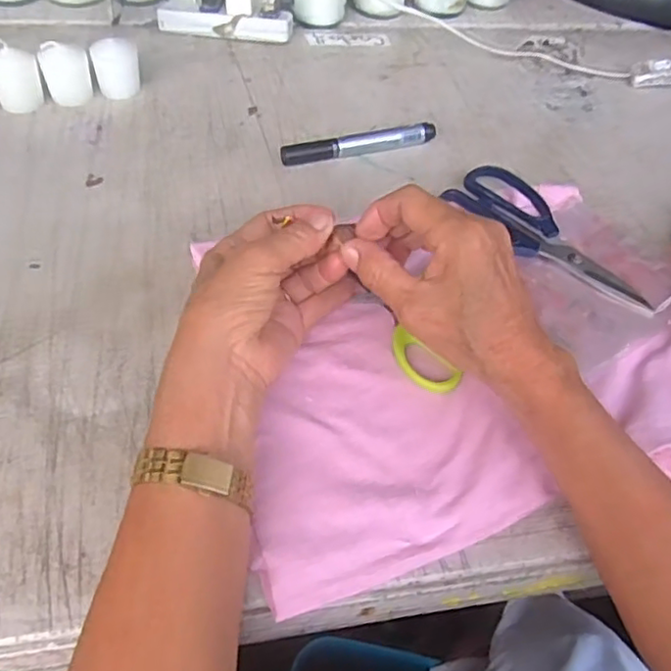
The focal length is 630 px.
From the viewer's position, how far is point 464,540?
0.321 metres

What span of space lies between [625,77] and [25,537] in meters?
0.679

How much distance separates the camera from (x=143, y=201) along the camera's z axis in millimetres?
461

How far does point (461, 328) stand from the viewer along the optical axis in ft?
1.011

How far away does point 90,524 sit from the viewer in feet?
1.030

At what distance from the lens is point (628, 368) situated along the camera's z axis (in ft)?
1.284

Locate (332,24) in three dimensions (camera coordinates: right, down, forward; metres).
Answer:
(-0.003, -0.353, 0.700)

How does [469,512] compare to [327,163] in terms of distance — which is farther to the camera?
[327,163]

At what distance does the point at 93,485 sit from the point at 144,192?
0.760ft

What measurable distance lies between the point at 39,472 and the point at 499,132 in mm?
465

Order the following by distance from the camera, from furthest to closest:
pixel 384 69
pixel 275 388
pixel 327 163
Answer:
pixel 384 69, pixel 327 163, pixel 275 388

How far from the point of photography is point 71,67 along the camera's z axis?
0.526 metres

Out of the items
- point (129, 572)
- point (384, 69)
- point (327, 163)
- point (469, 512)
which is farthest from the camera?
point (384, 69)

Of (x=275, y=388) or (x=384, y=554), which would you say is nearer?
(x=384, y=554)

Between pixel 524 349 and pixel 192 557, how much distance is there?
0.178 m

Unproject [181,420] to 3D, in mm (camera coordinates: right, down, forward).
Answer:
(-68, 38, 284)

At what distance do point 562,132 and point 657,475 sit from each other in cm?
38.1

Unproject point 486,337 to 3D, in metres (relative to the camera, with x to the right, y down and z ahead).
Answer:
(0.074, 0.001, 0.307)

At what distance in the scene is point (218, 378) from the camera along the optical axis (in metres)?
0.296

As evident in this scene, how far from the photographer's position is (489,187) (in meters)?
0.483

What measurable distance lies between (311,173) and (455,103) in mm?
190

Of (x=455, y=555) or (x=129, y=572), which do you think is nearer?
(x=129, y=572)

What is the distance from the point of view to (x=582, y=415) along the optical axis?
0.304 meters
